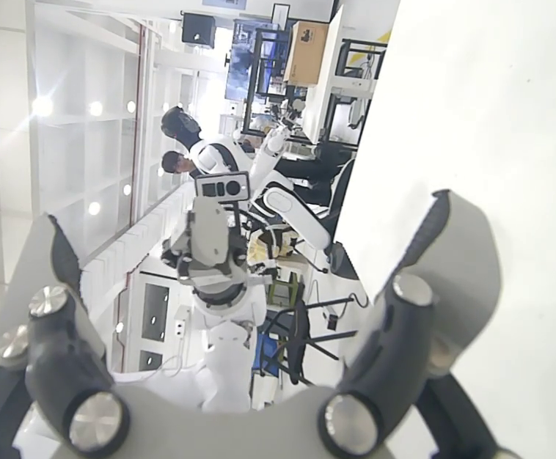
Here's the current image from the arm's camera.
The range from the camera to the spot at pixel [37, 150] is 3.360 metres.
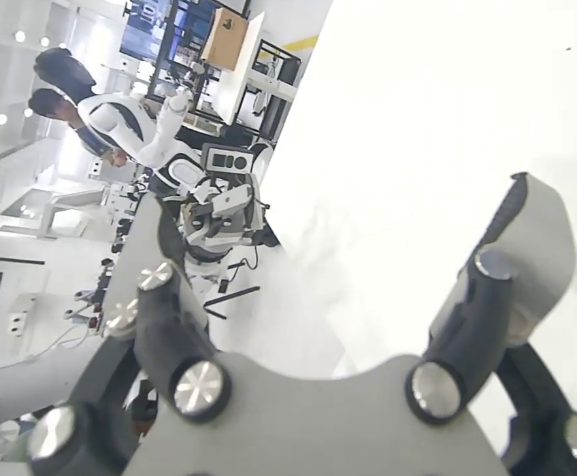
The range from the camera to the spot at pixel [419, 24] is 0.331 metres.
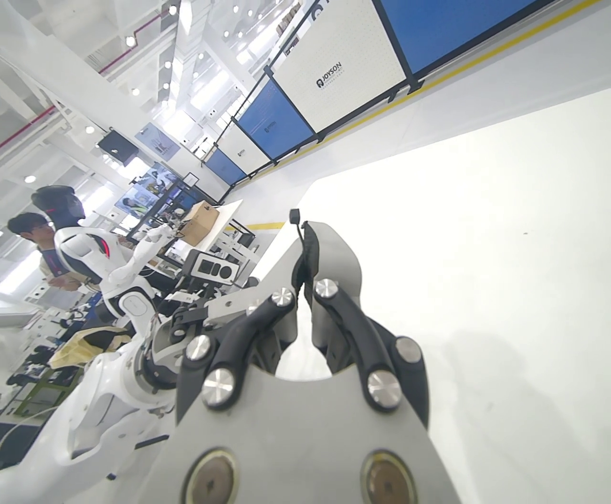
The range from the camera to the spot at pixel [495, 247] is 0.247 metres.
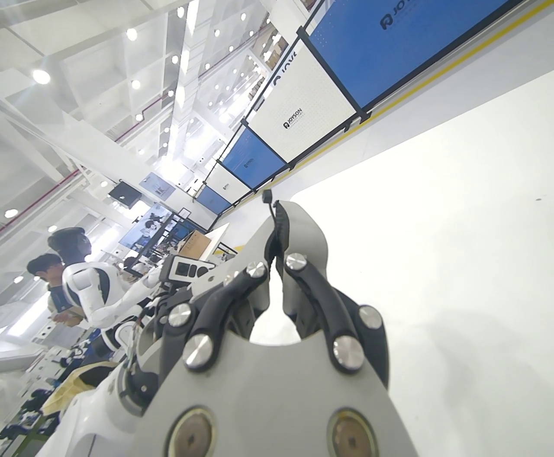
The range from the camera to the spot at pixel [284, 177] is 3.425 metres.
